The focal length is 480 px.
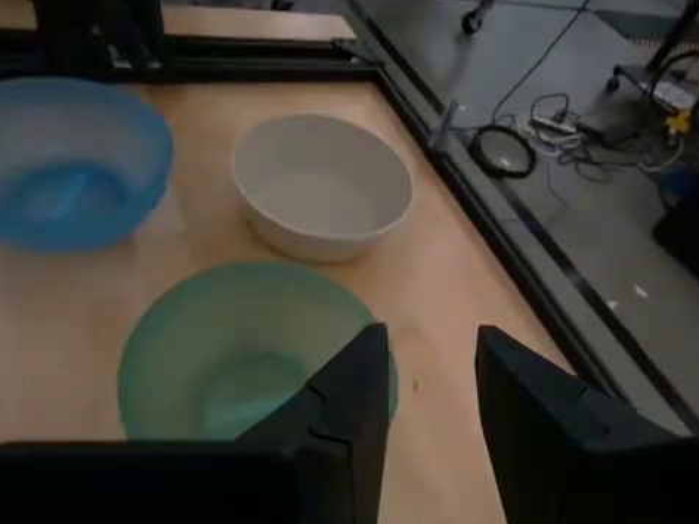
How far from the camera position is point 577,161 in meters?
2.108

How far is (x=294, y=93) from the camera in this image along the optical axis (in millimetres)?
628

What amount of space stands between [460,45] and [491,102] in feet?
1.811

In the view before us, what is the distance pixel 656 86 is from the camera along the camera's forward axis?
247.0 cm

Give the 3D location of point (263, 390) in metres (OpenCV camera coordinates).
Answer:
(-0.063, 0.096, 0.364)

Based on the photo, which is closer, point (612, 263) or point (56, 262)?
point (56, 262)

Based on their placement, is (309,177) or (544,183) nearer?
(309,177)

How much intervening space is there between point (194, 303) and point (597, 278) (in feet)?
5.340

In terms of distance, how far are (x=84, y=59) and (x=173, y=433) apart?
42.3 cm

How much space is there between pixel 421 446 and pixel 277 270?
0.574 ft

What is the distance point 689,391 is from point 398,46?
6.497 feet

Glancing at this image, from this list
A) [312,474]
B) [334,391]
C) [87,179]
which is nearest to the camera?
[312,474]

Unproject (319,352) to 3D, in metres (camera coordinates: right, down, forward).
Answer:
(-0.022, 0.070, 0.374)

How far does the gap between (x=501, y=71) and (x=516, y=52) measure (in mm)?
321

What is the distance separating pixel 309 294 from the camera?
0.365m

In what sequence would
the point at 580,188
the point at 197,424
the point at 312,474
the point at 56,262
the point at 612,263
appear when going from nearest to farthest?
1. the point at 312,474
2. the point at 197,424
3. the point at 56,262
4. the point at 612,263
5. the point at 580,188

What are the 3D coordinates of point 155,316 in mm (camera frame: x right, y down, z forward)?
(-127, 36, 325)

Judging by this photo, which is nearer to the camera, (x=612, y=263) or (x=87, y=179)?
(x=87, y=179)

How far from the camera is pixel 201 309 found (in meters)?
0.352

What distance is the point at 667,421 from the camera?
1.315m

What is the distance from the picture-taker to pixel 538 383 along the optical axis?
7.3 centimetres

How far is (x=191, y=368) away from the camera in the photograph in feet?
1.139

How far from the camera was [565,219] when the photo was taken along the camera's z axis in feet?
5.959
